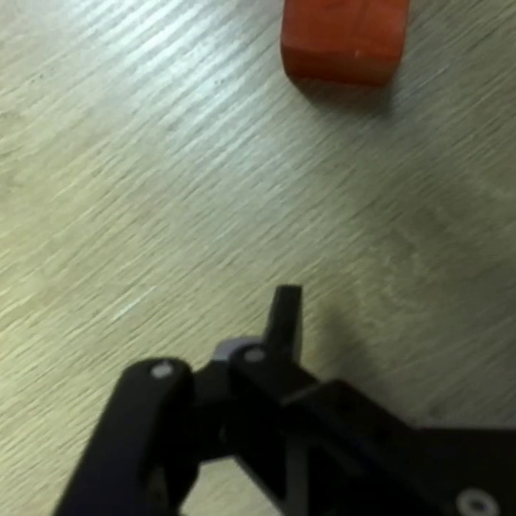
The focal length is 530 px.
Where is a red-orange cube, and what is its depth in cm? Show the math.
Pixel: (344, 34)
Edges: (281, 43), (403, 43)
Apparent size = 403 - 281 = 122 px
True size ≈ 3.9 cm
Depth = focal length * true size / apparent size = 530 * 3.9 / 122 = 16.9 cm
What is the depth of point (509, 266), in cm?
21.2
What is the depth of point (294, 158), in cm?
20.5
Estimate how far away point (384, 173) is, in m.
0.207
